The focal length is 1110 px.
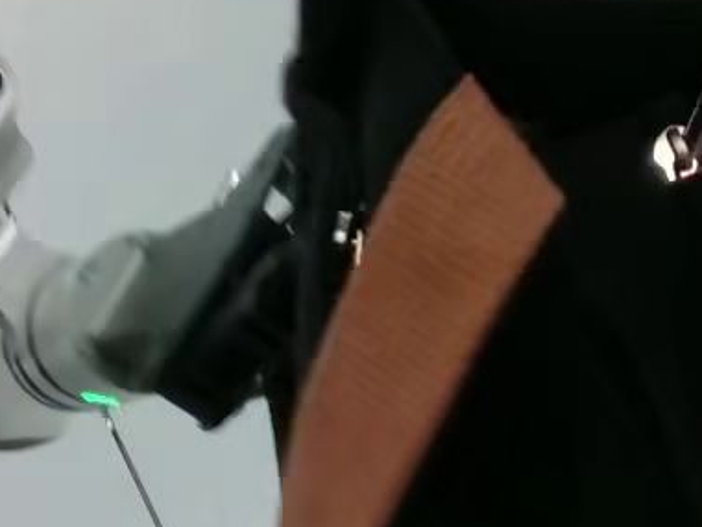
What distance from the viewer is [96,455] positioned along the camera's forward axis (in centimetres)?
78.7

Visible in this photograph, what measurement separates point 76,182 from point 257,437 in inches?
8.92

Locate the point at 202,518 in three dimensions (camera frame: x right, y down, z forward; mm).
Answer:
(-107, 185, 809)

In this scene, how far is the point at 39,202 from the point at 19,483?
194 mm

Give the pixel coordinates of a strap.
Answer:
(398,363)

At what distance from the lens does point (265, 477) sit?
2.716ft

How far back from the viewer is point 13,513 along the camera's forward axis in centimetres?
76.5

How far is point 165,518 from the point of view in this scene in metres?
0.800

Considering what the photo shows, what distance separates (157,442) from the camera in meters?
0.802

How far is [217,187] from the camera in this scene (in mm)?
826

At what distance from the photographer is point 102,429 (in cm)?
78.9

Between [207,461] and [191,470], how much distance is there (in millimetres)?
14

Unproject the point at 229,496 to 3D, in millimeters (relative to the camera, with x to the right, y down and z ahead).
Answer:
(-88, 170, 818)

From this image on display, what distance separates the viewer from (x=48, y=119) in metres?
0.787
